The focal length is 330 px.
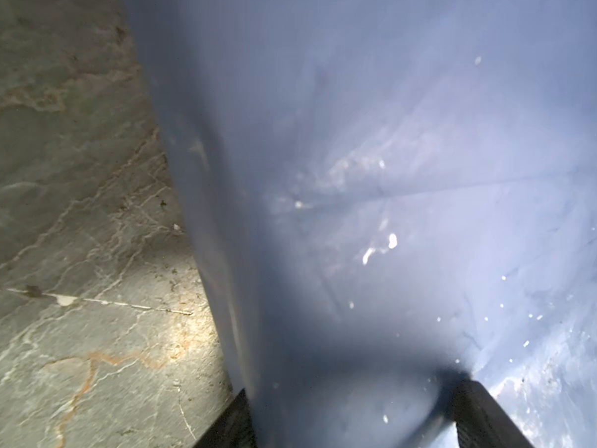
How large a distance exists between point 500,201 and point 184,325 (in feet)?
0.377

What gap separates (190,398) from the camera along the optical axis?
0.470 feet

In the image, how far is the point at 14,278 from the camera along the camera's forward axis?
11.1cm

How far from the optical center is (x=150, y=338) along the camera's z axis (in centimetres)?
13.0

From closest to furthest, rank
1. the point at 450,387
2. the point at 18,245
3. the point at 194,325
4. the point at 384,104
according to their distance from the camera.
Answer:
the point at 384,104 → the point at 450,387 → the point at 18,245 → the point at 194,325

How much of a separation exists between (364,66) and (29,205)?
0.102 m

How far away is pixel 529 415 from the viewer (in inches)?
3.84

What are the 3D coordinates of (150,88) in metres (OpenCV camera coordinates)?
(-0.040, -0.035, 0.102)

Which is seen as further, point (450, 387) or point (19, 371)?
point (19, 371)

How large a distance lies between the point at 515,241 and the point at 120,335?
12.5cm

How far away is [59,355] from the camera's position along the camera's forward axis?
0.399 feet

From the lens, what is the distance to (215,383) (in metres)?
0.145

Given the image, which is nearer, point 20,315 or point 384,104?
point 384,104

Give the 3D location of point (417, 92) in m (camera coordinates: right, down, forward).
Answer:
(0.017, -0.018, 0.045)

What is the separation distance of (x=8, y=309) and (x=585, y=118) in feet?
0.499

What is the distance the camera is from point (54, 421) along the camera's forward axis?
128mm

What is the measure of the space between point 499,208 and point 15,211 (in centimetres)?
12.2

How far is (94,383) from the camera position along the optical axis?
0.128 meters

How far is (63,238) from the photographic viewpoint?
0.364ft

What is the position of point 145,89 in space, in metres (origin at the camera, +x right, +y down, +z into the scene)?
(-0.042, -0.036, 0.104)

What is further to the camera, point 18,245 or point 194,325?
point 194,325

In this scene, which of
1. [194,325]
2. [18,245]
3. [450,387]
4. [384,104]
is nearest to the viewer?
[384,104]
